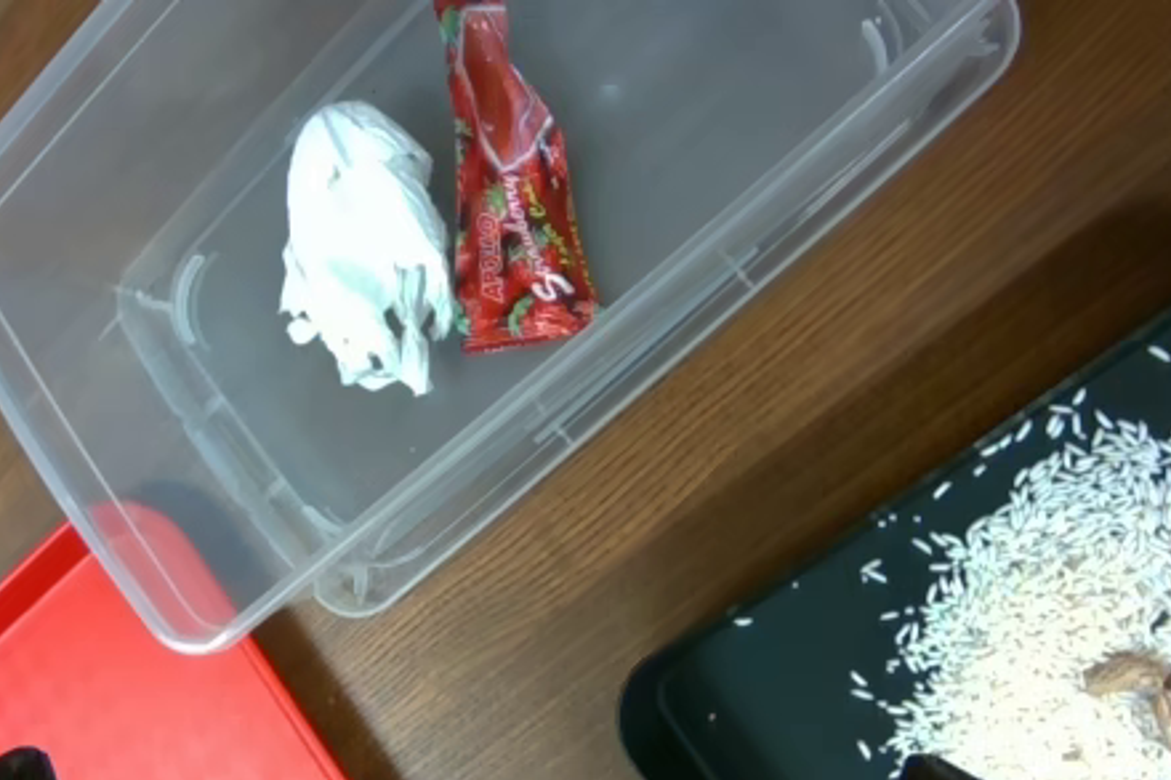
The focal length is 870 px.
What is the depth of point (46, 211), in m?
0.305
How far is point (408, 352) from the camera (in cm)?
32.7
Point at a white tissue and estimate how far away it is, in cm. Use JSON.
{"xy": [365, 230], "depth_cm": 31.8}
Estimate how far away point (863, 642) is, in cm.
29.3
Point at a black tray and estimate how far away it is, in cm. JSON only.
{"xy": [743, 722], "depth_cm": 30.5}
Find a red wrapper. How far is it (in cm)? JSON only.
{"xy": [525, 288], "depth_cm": 31.1}
